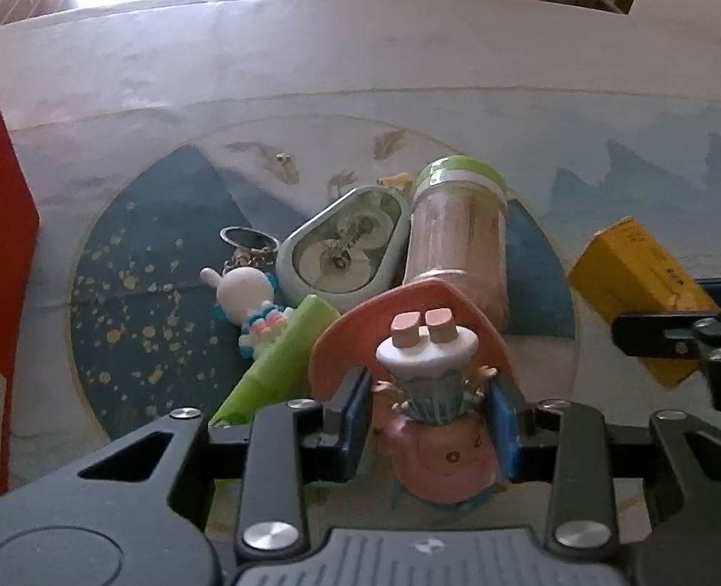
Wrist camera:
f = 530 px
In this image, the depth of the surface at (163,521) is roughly 6.4 cm.
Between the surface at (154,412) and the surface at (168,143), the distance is 16.4 cm.
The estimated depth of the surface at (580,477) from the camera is 7.5 cm.
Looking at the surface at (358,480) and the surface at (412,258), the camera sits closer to the surface at (358,480).
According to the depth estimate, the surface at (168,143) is 29.0 cm from the camera.
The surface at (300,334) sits 19.1 cm from the camera.
